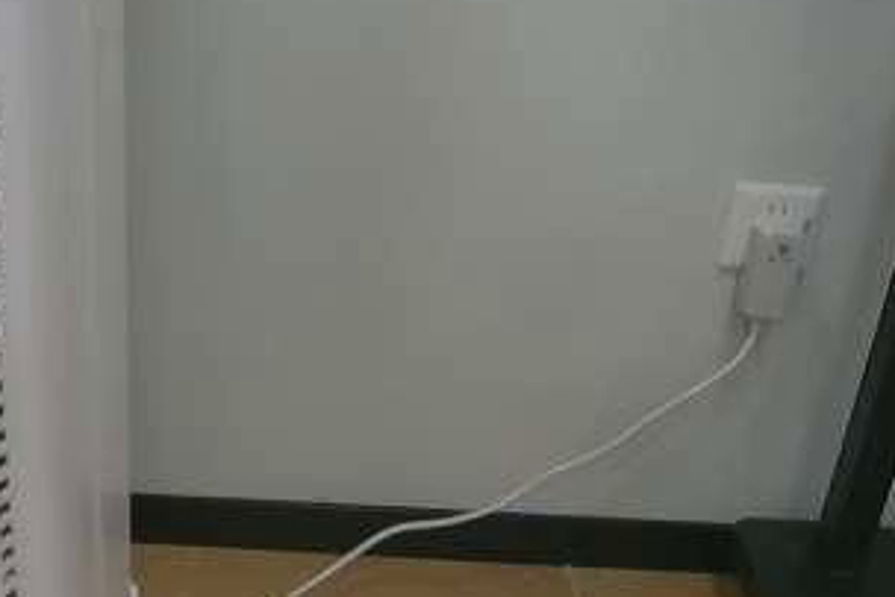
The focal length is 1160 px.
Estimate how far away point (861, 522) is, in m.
1.105
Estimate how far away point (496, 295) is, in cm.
112.4
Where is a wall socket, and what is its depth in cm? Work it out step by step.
Position in the image: (781, 210)
Opposite edges: (725, 222), (813, 229)
Apparent span = √((813 - 725)² + (229 - 222)²) = 88 px
Real span ≈ 8.1 cm
Distance = focal length · real span / apparent span = 1160 · 8.1 / 88 = 106.8 cm
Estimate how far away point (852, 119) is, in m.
1.049
